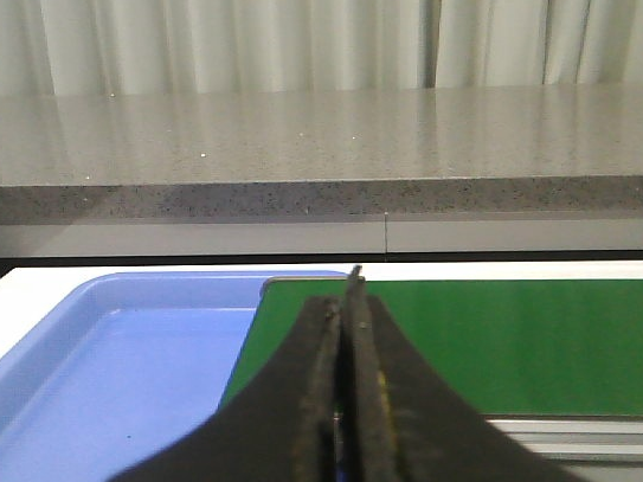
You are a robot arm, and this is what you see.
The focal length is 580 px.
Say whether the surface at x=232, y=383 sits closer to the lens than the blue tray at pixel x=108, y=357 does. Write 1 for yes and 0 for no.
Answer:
1
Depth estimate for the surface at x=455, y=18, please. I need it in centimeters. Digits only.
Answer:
110.9
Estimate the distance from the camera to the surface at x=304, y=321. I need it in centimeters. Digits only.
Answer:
10.6
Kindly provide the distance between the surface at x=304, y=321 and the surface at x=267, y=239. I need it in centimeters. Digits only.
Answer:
54.3
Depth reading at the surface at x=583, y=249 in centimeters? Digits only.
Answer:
62.1
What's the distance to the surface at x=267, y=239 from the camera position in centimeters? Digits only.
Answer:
64.6
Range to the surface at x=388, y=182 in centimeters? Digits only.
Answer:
59.7
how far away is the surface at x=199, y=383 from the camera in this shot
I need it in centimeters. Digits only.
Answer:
45.2
